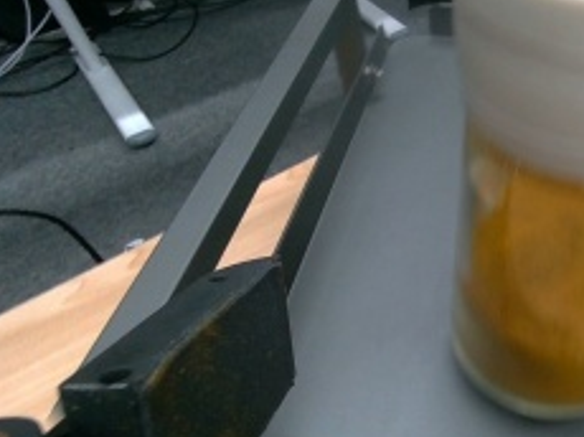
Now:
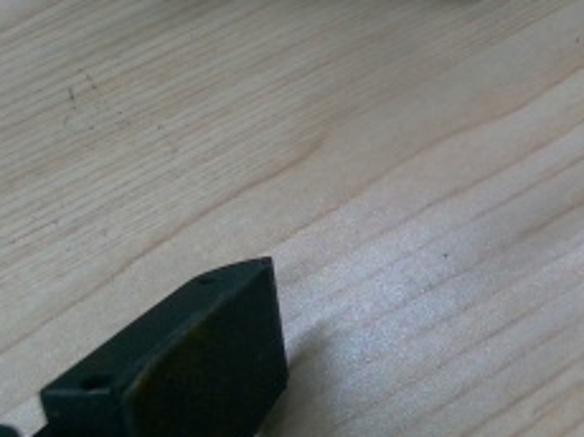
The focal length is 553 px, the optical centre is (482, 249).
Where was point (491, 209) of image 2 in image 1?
out of view
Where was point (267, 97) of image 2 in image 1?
out of view
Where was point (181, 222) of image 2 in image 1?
out of view
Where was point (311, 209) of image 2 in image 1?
out of view
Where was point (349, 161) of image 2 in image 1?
out of view
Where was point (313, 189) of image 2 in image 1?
out of view
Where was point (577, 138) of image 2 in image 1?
out of view
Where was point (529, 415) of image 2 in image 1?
out of view
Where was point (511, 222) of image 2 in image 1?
out of view
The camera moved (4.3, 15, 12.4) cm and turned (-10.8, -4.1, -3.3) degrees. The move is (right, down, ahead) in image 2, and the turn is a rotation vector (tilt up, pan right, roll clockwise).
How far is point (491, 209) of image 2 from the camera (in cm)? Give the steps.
Same point in image 1: out of view, so can't triangulate
Depth ≈ 11.6 cm
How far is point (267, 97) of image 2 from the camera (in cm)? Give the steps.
Same point in image 1: out of view, so can't triangulate
Depth ≈ 13.1 cm
